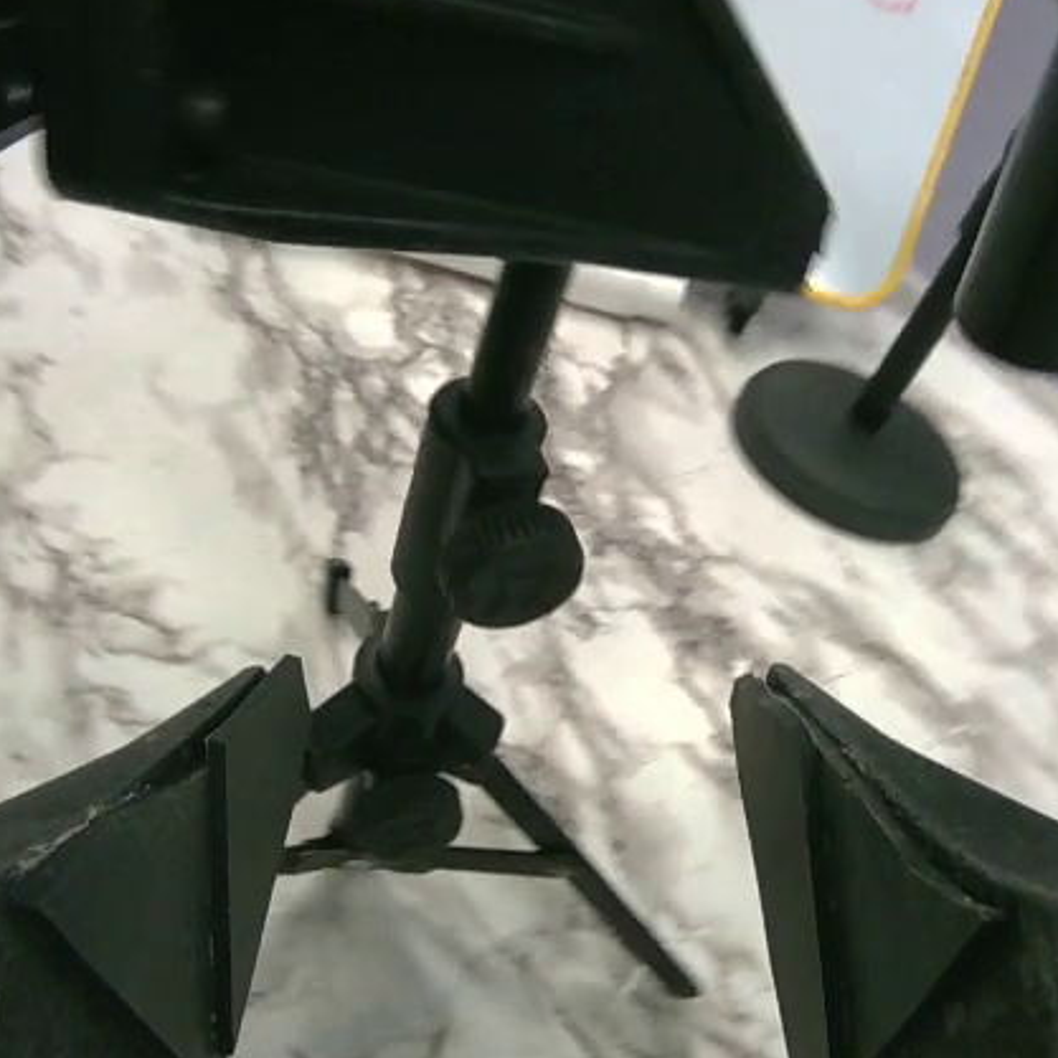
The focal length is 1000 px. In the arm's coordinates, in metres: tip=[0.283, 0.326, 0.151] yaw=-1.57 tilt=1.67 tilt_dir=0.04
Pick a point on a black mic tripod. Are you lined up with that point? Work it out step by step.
Black mic tripod: at (485, 556)
Spot straight below the gripper: (366, 1035)
Offset right in the image ≈ -0.010 m (as if seen from straight overhead; perspective puts the point's pixel right of the landing spot)
Offset up in the image ≈ 0.011 m
Image right, in the arm's axes = (cos(yaw), sin(yaw)) = (cos(-1.57), sin(-1.57)) = (0.001, -1.000)
Image up, in the arm's axes = (-sin(yaw), cos(yaw)) = (1.000, 0.001)
Move = offset right * image right + offset up * image up = -0.010 * (0.001, -1.000) + 0.011 * (1.000, 0.001) = (0.011, 0.010) m
Target = tip + move = (0.283, 0.326) + (0.011, 0.010) = (0.294, 0.336) m
Length of the move = sqrt(0.011^2 + 0.010^2) = 0.015 m
Lined up (within 0.02 m)? 0.015 < 0.02, so yes
